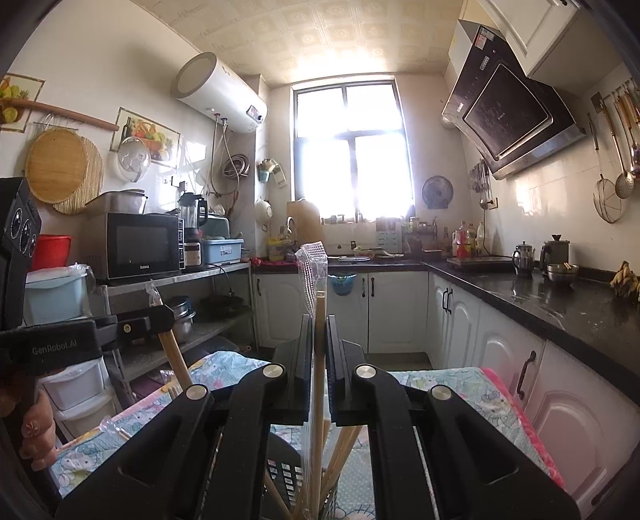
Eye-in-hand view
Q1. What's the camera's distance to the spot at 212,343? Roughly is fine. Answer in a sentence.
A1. I'd say 137 centimeters.

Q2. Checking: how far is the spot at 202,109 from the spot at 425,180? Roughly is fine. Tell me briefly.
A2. approx 194 centimeters

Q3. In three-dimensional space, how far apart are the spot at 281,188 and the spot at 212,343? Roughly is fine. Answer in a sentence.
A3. My estimate is 155 centimeters.

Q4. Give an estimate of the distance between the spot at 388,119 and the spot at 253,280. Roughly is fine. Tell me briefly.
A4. Around 200 centimeters.

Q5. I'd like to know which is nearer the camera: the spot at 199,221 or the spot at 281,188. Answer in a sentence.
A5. That's the spot at 199,221.

